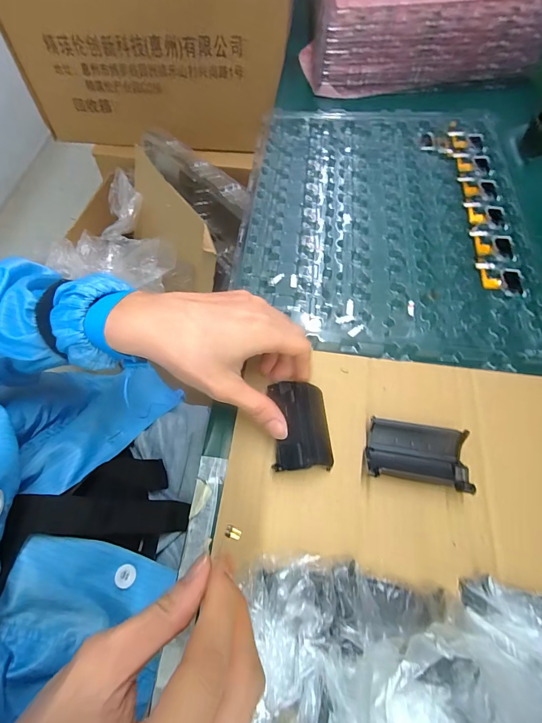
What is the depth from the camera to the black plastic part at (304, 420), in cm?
27.7
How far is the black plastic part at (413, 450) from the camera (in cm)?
27.0
